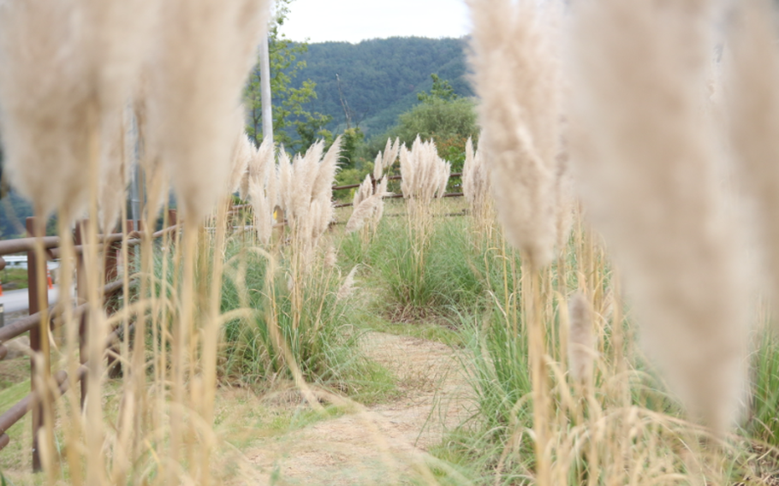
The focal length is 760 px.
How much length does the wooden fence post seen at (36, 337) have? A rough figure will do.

1.3 metres.

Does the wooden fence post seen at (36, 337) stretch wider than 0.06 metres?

Yes.

